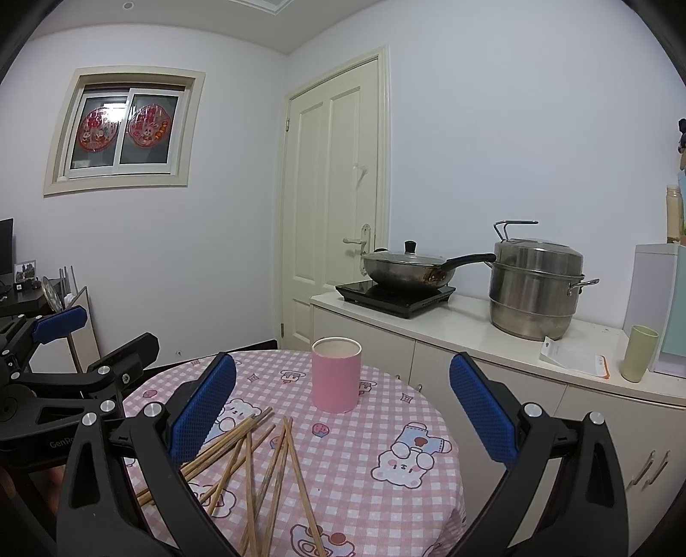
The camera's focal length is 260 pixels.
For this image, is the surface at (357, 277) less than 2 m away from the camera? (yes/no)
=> Yes
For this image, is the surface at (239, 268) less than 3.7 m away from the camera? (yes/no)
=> Yes
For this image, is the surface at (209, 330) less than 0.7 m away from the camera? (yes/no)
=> No
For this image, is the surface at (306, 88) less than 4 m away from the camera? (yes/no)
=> Yes
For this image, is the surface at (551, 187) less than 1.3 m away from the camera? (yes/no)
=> Yes
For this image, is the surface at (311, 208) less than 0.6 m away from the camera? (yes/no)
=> No
